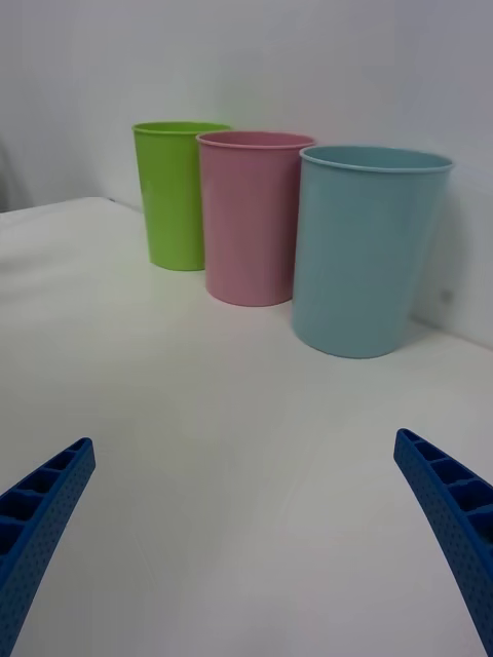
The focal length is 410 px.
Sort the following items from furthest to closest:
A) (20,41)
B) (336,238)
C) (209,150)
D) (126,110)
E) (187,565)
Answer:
(20,41) → (126,110) → (209,150) → (336,238) → (187,565)

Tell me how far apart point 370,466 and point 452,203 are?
0.343 metres

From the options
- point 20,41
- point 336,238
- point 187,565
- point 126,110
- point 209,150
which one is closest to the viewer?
point 187,565

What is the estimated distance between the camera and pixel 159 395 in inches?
16.92

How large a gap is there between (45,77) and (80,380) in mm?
1051

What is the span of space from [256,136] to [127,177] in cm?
49.4

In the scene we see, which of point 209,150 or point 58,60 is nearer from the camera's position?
point 209,150

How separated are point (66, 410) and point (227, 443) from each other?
17.0 centimetres

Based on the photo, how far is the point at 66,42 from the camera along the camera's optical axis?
0.953 meters

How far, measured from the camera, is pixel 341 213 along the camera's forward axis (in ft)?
1.337

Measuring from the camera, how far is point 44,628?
0.808 ft

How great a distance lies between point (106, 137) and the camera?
99.2cm

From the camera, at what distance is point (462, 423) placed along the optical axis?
0.405 m

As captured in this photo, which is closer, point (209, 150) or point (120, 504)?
point (120, 504)

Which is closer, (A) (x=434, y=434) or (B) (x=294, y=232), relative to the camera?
(A) (x=434, y=434)

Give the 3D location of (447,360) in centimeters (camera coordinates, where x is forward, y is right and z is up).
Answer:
(49.6, 25.3, -3.6)

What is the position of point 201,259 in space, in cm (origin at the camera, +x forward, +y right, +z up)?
(69.8, -7.0, 12.5)

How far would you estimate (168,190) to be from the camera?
630 mm

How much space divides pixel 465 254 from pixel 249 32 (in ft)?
1.497

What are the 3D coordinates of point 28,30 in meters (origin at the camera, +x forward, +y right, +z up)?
(1.060, -0.567, 0.800)

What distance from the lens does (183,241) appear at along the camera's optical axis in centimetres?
67.3

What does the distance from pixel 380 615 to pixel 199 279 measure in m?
0.523

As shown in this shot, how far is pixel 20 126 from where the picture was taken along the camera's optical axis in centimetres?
134.6
